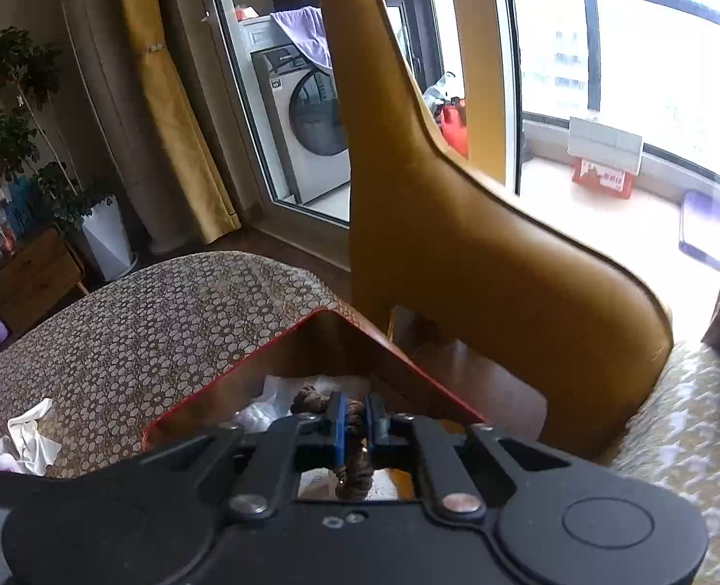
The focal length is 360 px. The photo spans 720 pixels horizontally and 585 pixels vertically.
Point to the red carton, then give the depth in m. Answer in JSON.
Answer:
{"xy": [601, 177], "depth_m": 1.436}

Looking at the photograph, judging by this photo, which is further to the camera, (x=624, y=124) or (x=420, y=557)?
(x=624, y=124)

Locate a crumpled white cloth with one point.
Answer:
(23, 443)

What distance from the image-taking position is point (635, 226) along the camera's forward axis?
48.44 inches

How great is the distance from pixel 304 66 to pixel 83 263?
140.5 centimetres

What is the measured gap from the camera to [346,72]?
50.9cm

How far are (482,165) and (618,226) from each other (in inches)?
40.44

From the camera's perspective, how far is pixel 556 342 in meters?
0.424

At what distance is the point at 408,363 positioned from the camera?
21.5 centimetres

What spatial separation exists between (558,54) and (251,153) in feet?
5.570

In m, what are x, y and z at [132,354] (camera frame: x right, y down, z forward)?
(-0.269, 0.069, 0.361)

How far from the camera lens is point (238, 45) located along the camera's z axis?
111.4cm

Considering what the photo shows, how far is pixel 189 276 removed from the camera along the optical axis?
0.464 meters

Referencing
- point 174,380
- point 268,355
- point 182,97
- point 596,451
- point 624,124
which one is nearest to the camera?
point 268,355

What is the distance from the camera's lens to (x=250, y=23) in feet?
3.811

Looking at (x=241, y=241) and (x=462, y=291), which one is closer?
(x=462, y=291)

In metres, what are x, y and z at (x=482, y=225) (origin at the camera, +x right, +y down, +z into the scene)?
(0.174, -0.097, 0.486)

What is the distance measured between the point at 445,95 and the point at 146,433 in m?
2.352

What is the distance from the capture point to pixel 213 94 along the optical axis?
1194 mm
